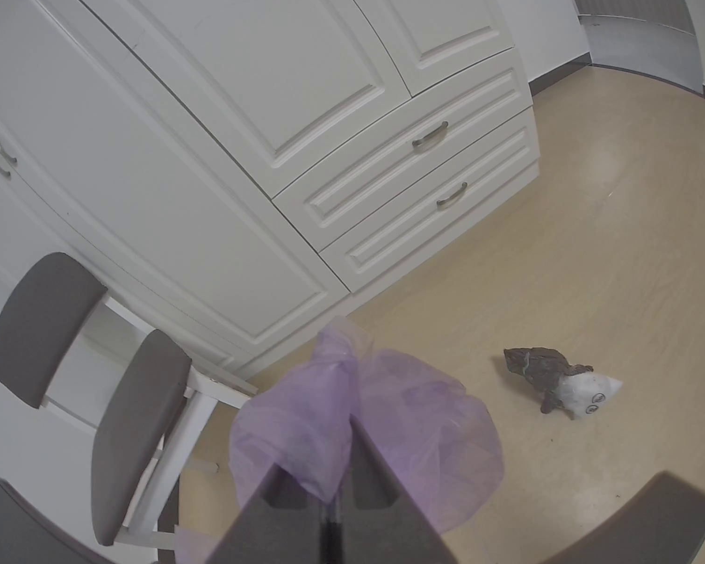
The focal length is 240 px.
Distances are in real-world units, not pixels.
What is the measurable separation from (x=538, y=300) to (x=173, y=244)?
0.87 metres

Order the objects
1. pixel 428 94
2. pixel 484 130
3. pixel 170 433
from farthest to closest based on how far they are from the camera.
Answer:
pixel 484 130, pixel 428 94, pixel 170 433

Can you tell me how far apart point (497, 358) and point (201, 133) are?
0.77 metres

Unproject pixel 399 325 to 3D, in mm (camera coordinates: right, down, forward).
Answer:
(135, 121, 675)

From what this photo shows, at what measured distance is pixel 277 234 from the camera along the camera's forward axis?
55.3 centimetres

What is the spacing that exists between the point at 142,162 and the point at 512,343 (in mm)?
878

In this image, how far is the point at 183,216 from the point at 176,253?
9.9 centimetres

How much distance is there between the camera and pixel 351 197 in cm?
56.0

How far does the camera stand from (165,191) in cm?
40.6

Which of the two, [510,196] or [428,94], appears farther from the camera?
[510,196]

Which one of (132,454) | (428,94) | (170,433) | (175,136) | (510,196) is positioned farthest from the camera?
(510,196)

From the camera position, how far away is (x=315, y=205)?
1.778 ft

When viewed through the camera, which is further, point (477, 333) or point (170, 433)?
point (477, 333)

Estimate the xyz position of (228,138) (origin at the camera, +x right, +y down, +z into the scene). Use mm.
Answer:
(-238, -288, 401)

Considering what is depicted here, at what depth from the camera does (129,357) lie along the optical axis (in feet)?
1.93

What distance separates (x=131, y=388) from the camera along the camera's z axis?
0.34m

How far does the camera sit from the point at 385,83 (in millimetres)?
435

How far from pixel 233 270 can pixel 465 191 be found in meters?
0.68

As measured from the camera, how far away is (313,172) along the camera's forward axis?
1.627 ft

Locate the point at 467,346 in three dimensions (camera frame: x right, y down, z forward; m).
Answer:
(0.274, 0.149, 0.539)

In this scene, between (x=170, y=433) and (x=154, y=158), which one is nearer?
(x=170, y=433)

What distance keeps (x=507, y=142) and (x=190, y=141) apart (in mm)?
823

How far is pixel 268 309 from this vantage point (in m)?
0.67
